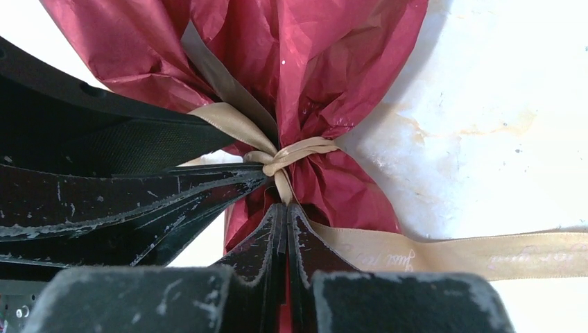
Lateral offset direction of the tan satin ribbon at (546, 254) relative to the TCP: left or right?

right

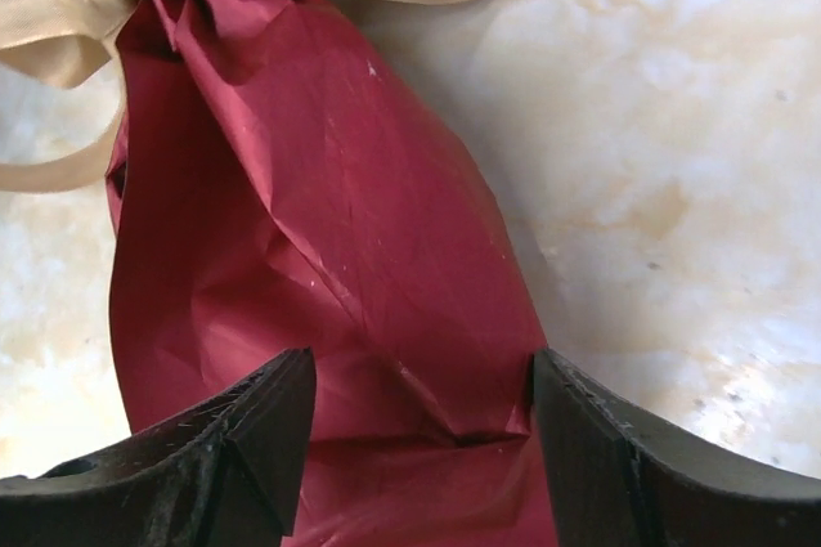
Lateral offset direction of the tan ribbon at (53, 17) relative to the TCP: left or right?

left

